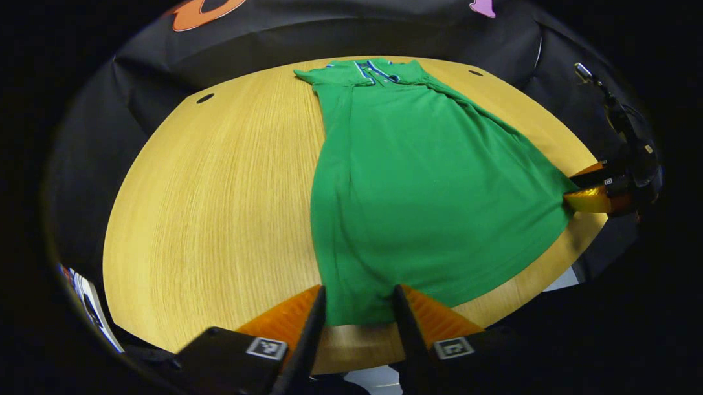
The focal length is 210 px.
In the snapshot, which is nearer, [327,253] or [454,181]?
[327,253]

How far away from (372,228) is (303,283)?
0.226ft

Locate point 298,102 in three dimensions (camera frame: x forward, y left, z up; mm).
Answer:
(292, 86, 174)

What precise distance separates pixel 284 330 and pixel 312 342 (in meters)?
0.017

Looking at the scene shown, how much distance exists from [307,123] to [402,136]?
0.400 ft

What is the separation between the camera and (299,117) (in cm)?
26.0

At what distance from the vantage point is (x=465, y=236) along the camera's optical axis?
14.4 centimetres

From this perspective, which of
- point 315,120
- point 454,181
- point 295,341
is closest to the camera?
point 295,341

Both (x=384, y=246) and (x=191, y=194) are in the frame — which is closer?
(x=384, y=246)

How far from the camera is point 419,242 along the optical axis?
14.4 cm

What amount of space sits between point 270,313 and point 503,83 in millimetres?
840

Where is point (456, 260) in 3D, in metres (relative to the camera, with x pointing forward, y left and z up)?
(0.133, -0.078, -0.053)

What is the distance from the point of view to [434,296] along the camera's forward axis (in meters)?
0.121

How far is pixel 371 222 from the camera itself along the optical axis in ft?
0.512

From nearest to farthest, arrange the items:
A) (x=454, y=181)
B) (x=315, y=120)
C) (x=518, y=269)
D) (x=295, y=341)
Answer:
(x=295, y=341) → (x=518, y=269) → (x=454, y=181) → (x=315, y=120)

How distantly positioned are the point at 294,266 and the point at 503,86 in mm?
729

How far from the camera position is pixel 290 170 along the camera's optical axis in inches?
7.82

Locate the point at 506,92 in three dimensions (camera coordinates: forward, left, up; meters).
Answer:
(0.382, -0.425, 0.351)

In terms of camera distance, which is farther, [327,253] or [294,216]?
[294,216]

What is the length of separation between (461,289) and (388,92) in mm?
328

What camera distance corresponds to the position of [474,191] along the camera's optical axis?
171mm

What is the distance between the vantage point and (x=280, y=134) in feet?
0.779

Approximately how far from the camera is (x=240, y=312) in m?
0.116
